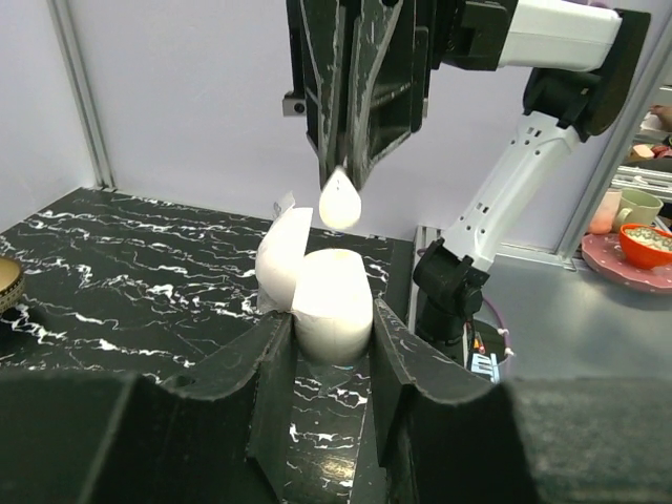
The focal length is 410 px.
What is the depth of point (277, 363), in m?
0.105
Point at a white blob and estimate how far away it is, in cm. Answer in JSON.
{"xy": [332, 307], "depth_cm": 11.5}
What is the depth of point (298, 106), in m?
0.229
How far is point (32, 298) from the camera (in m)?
0.609
